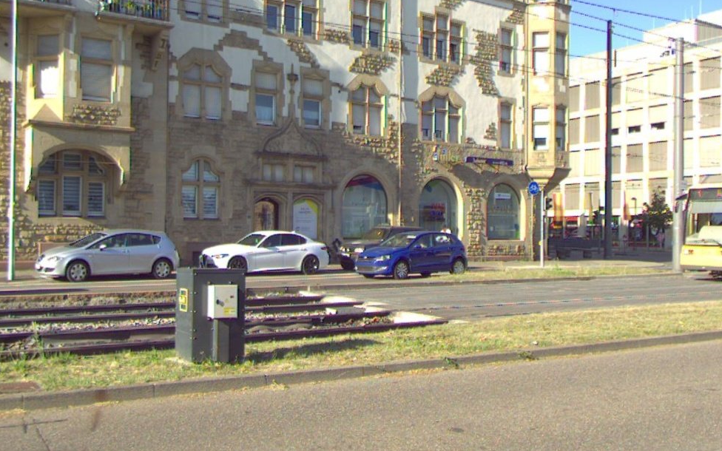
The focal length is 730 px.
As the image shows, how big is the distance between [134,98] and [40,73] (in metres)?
3.31

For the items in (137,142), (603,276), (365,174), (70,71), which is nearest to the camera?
(603,276)

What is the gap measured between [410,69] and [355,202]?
6428 mm

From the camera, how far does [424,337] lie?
818 centimetres

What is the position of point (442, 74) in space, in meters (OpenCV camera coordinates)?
(3.73, -6.84, 34.44)

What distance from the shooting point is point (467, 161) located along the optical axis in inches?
1394

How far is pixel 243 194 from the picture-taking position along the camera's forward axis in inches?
1122

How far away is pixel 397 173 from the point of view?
1295 inches

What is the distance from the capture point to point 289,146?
29.6 meters

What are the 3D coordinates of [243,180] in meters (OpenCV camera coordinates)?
(-4.68, -1.69, 28.45)

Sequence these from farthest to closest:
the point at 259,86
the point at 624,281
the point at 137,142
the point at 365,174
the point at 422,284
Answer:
the point at 365,174 > the point at 259,86 > the point at 137,142 > the point at 624,281 > the point at 422,284

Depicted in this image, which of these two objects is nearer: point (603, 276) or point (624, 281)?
point (624, 281)

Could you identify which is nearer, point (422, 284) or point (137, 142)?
point (422, 284)

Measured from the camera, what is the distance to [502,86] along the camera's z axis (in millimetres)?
36828

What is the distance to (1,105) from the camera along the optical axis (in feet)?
75.5

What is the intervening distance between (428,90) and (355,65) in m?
4.22

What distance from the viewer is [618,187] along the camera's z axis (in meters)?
77.9

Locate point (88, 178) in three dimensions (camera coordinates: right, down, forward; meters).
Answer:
(-9.73, -1.61, 25.32)

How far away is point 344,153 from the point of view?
31271mm

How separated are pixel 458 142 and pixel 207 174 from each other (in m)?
12.9

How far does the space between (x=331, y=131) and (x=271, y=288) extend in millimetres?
16001

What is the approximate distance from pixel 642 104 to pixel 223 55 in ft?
208
